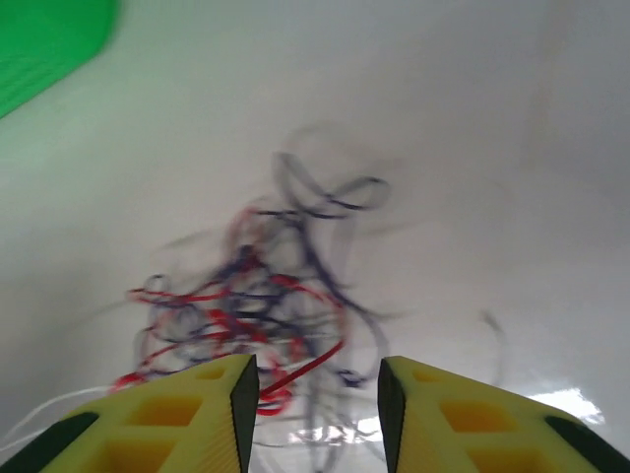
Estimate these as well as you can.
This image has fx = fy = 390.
Q: Figure out whether the green basket at (49, 36) lies left or right of the hand.
A) left
B) right
A: A
Q: how far is the green basket at (49, 36) in front of gripper along the direction its pointing
A) 14.3 cm
B) 25.7 cm
C) 7.9 cm
A: A
Q: Say whether I should move up or down, in my camera's view, to point at the green basket at (49, 36).
A) up
B) down
A: A
